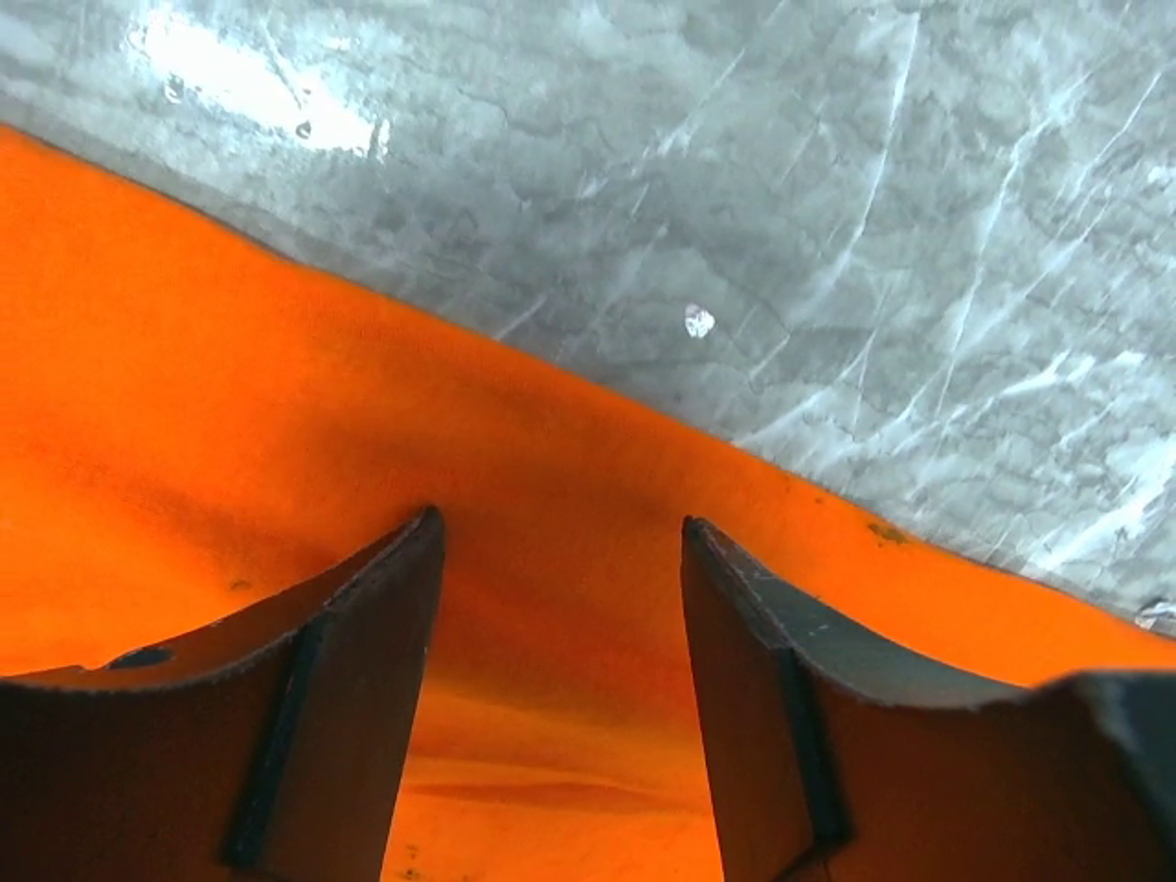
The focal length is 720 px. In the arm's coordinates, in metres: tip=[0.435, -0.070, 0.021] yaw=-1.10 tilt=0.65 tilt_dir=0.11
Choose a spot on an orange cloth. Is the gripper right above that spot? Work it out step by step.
Orange cloth: pixel (226, 414)
Going straight down, the gripper lands at: (548, 516)
Error right in the picture ≈ -0.062 m
Error up in the picture ≈ 0.026 m
Picture right, in the arm's axes = (cos(yaw), sin(yaw)) = (cos(-1.10), sin(-1.10)) = (0.454, -0.891)
Picture up, in the arm's axes = (-sin(yaw), cos(yaw)) = (0.891, 0.454)
Move = error right × picture right + error up × picture up = -0.062 × (0.454, -0.891) + 0.026 × (0.891, 0.454) = (-0.005, 0.067) m
Target = tip + move = (0.435, -0.070) + (-0.005, 0.067) = (0.430, -0.003) m
Length of the move = √((-0.005)² + 0.067²) = 0.067 m
Lined up (within 0.02 m)? 0.067 ≥ 0.02, so no
